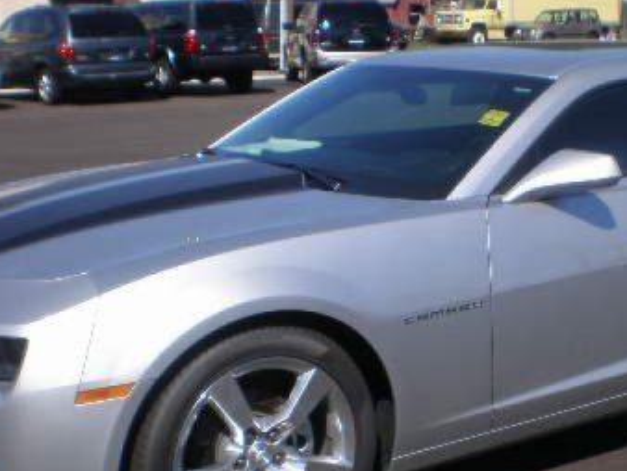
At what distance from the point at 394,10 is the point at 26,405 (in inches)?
2953

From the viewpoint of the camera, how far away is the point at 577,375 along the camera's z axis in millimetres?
4933

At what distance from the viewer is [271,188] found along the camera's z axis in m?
4.87

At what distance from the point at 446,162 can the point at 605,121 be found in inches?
27.3

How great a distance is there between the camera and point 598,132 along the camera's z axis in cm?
522

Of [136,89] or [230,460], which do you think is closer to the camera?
[230,460]

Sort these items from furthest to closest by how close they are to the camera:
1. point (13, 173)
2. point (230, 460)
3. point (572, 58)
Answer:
point (13, 173)
point (572, 58)
point (230, 460)

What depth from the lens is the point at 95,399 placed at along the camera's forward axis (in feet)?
13.0

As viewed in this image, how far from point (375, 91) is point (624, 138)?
1.04m

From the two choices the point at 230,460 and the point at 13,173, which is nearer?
the point at 230,460

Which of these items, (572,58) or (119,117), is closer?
(572,58)

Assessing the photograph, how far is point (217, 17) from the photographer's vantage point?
2884 centimetres

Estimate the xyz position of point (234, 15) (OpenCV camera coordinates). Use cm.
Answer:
(-154, -431, 2903)

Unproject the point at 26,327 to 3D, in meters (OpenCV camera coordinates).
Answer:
(-0.77, 0.25, 3.96)

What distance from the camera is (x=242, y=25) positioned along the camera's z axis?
29.0 metres

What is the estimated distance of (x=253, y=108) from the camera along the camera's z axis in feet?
81.1

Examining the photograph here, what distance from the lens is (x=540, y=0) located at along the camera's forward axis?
216ft

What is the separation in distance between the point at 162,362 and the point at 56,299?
0.33 m

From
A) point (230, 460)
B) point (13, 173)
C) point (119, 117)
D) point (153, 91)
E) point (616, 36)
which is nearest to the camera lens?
point (230, 460)

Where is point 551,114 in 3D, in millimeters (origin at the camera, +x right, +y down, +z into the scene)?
(833, -425, 5086)

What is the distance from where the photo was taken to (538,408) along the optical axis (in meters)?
4.85

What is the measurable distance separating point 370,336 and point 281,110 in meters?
1.81

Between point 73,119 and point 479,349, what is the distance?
1919 cm
